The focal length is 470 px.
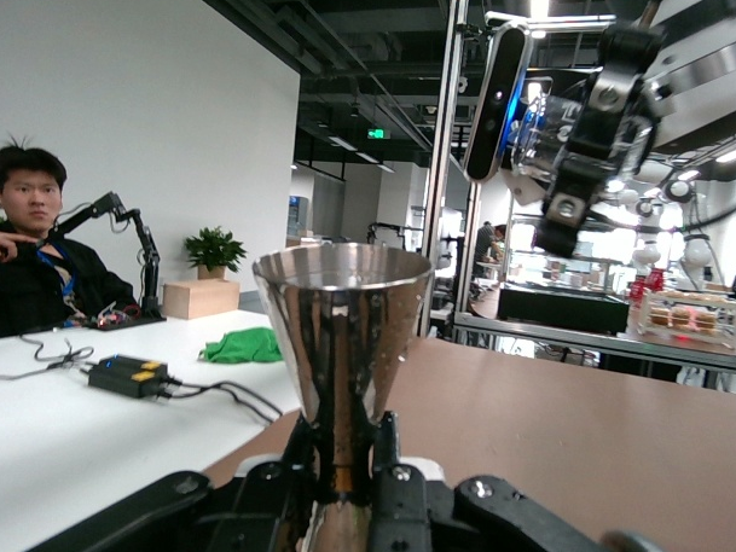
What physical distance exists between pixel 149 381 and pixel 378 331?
734mm

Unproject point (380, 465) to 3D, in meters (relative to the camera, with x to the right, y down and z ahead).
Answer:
(0.003, 0.053, 0.131)

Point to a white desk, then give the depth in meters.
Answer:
(82, 430), 0.608 meters

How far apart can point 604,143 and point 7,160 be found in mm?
1549

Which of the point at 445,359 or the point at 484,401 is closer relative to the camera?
the point at 484,401

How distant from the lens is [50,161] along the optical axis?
137.3 cm

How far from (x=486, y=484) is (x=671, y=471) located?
0.695m

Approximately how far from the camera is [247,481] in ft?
0.374

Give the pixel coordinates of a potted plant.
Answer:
(212,251)

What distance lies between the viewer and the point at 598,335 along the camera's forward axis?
68.62 inches

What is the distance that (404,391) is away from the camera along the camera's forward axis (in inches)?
34.31

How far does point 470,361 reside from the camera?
1138 mm

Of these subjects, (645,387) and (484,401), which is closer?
(484,401)

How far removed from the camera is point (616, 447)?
2.321 feet

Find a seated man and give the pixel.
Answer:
[34, 248]

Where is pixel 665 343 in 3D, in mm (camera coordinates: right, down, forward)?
(1116, 254, 1724)

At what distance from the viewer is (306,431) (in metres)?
0.148

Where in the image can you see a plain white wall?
(131,102)

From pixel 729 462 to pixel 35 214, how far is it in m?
1.686

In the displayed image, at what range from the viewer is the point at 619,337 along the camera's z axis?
5.703ft

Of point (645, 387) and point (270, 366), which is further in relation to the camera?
point (645, 387)

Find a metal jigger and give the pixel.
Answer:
[341, 332]
